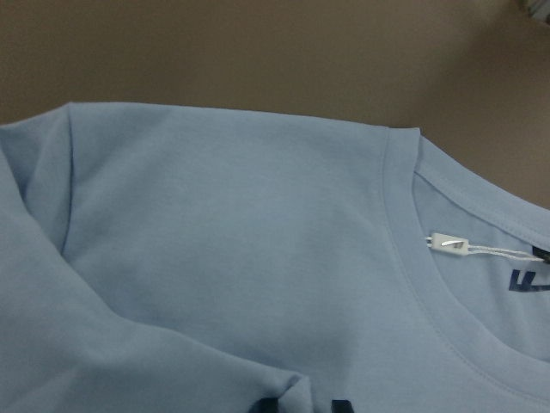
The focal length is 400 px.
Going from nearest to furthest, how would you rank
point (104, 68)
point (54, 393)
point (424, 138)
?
point (54, 393) < point (104, 68) < point (424, 138)

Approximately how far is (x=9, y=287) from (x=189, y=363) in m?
0.067

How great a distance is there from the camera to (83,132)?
6.88 inches

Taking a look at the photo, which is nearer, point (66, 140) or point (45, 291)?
point (45, 291)

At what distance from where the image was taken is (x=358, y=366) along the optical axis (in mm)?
168

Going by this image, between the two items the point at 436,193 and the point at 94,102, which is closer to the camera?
the point at 94,102

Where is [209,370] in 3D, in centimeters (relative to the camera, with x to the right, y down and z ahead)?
(-2.4, 5.9, 14.6)

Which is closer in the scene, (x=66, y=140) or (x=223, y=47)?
(x=66, y=140)

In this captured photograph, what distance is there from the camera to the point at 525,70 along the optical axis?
0.250 meters

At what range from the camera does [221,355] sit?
0.493ft

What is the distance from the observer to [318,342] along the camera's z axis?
0.546 feet

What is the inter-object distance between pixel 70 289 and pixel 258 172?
91mm

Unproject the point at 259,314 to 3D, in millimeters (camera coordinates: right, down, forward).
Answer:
(-6, 44, 165)

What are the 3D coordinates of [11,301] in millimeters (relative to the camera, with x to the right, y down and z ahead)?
(-90, 32, 136)

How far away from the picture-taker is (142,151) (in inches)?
7.02

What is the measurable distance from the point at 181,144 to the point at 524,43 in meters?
0.232

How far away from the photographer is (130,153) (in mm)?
177

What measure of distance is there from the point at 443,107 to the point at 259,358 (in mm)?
167

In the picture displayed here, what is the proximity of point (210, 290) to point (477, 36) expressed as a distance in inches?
8.92

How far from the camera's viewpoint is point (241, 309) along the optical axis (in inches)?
6.49

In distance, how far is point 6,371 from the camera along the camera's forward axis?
0.133 metres

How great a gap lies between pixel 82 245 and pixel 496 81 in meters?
0.244

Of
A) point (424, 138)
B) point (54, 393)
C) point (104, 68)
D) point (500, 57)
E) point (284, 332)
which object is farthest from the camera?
point (500, 57)
